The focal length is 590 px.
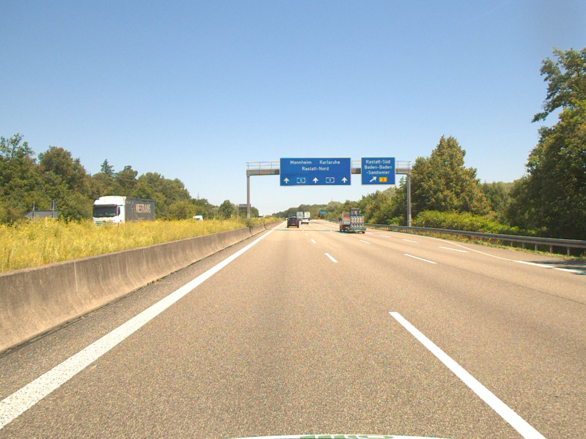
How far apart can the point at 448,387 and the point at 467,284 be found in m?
9.35

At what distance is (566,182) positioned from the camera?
39381 millimetres

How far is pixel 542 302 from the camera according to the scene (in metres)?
11.2

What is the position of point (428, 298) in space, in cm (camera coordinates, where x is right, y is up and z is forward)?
(269, -150, 1163)

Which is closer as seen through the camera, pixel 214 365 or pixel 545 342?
pixel 214 365

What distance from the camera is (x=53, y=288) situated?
8.34 metres

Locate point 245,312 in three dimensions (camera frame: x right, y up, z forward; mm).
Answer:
(-783, -1462, 9756)

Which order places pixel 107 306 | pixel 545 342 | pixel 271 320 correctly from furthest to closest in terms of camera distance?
1. pixel 107 306
2. pixel 271 320
3. pixel 545 342

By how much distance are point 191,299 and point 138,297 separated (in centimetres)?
102

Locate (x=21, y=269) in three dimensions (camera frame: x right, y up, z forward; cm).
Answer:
(-357, -63, 794)

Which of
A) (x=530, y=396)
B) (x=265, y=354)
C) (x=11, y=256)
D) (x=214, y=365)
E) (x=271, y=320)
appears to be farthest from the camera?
(x=271, y=320)

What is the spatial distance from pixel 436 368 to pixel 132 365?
10.4 feet

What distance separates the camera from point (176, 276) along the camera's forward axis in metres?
15.5

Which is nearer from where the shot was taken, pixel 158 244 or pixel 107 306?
pixel 107 306

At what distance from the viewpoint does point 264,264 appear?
20.2 metres

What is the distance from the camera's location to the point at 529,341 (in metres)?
7.50

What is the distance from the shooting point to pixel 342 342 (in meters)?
7.38

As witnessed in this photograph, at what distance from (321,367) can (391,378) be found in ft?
2.59

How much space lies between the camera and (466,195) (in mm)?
76329

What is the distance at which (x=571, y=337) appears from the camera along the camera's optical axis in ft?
25.6

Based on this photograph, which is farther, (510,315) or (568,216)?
(568,216)

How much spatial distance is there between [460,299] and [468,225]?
41.7 meters

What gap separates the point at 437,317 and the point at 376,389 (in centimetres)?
434
